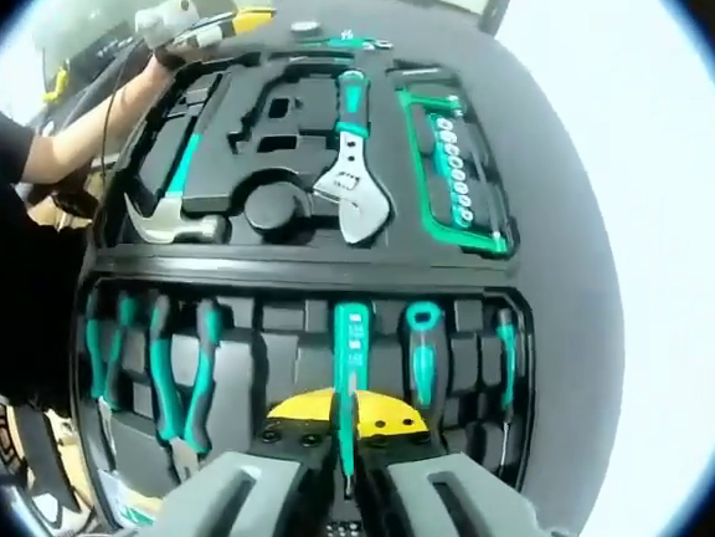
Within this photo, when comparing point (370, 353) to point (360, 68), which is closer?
point (370, 353)

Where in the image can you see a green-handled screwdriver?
[422,346]

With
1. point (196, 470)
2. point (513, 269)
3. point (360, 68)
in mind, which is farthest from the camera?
point (360, 68)

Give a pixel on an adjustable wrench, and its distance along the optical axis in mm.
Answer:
(356, 183), 177 mm

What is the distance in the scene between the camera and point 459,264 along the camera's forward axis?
0.544 ft

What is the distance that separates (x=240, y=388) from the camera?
0.131 meters

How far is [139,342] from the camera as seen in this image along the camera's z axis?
12.9cm

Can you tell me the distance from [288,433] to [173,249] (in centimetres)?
14.4

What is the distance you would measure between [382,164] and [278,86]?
0.147 meters

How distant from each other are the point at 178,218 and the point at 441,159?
21.1cm

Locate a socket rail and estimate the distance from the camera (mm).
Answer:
(458, 183), 188 mm

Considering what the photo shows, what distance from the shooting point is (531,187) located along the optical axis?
0.740 ft

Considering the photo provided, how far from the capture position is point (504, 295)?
6.70 inches

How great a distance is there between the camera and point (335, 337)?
149 millimetres

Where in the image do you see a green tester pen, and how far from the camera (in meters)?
(349, 369), 0.141 meters

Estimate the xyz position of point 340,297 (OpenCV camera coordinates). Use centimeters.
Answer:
(-1.0, 1.8, 16.2)

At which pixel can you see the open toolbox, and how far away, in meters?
[473, 356], 0.156 meters

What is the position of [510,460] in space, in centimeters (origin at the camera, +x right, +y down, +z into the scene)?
(11.8, 14.4, 13.3)

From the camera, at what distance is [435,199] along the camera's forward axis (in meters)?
0.185

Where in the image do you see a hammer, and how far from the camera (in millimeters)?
(170,215), 157 millimeters

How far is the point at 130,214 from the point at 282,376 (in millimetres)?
175

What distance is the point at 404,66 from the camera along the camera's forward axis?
0.239 meters

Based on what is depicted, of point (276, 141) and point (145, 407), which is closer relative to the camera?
point (145, 407)
